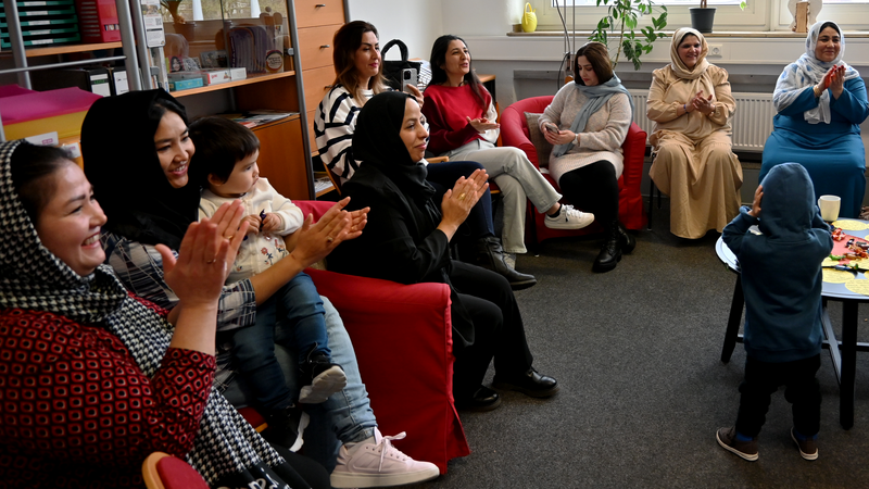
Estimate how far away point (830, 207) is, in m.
2.87
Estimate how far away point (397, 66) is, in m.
4.17
